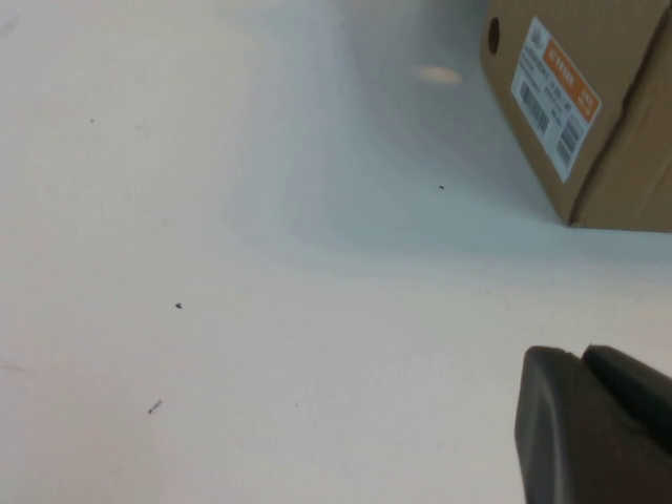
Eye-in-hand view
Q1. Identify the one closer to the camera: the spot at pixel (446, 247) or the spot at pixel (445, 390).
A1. spot at pixel (445, 390)

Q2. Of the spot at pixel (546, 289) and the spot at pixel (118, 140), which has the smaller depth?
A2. spot at pixel (546, 289)

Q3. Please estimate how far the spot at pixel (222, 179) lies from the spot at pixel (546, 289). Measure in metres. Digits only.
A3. 0.177

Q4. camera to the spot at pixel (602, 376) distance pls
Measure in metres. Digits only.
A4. 0.098

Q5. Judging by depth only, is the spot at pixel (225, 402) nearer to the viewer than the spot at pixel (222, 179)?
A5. Yes.

